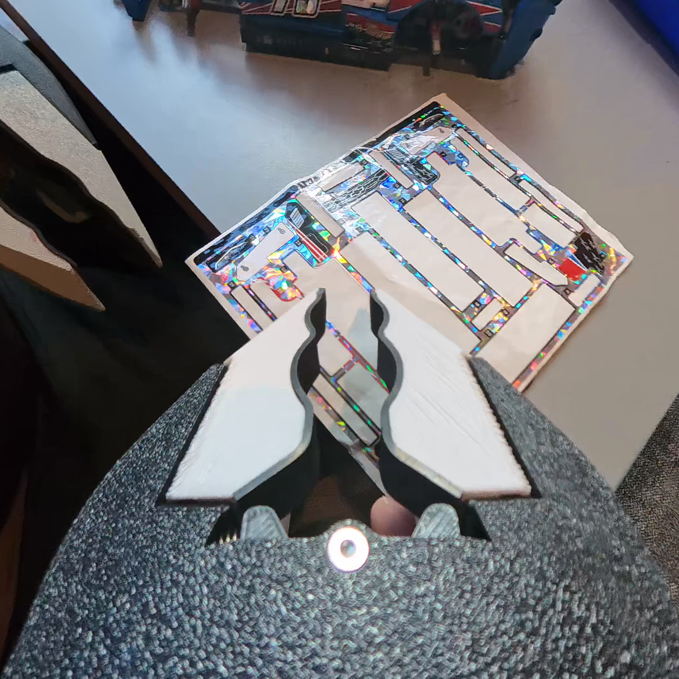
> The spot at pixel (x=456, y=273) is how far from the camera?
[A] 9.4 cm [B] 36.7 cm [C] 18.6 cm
[C] 18.6 cm
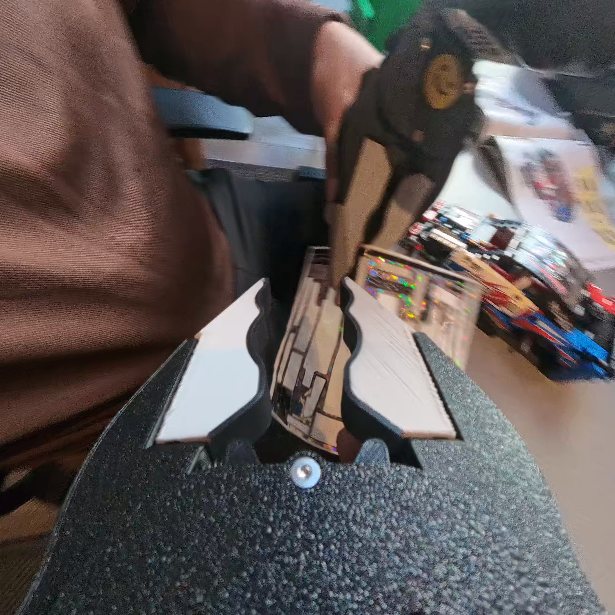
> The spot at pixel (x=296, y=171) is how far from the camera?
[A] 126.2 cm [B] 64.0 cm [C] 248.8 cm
[A] 126.2 cm
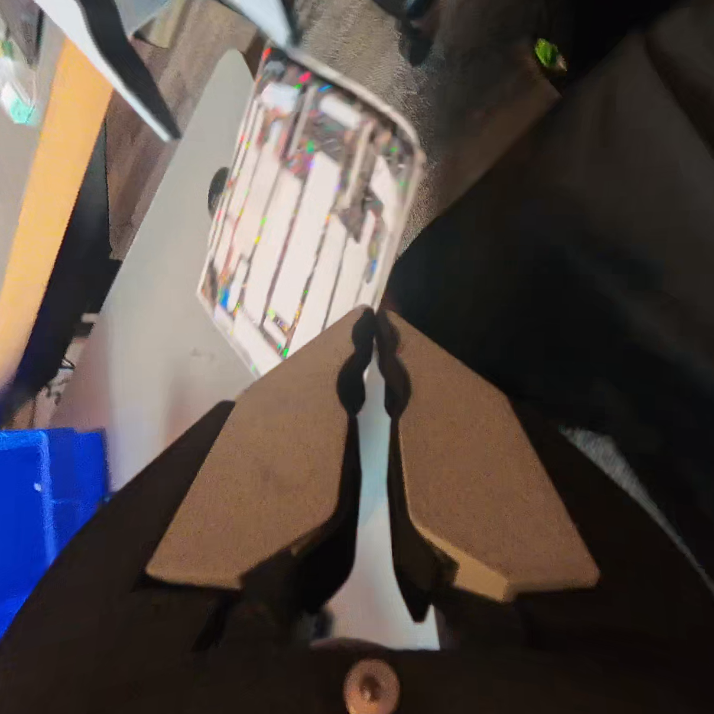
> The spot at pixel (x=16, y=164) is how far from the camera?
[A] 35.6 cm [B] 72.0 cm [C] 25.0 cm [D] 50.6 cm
[A] 35.6 cm
